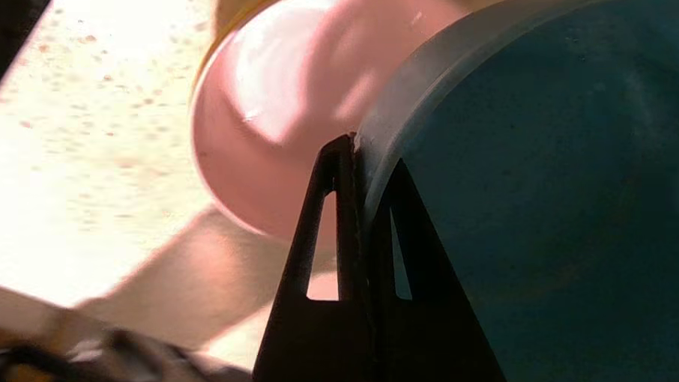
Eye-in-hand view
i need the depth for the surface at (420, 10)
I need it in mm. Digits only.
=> 213
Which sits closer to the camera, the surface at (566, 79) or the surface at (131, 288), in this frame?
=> surface at (566, 79)
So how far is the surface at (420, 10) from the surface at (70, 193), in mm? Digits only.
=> 197
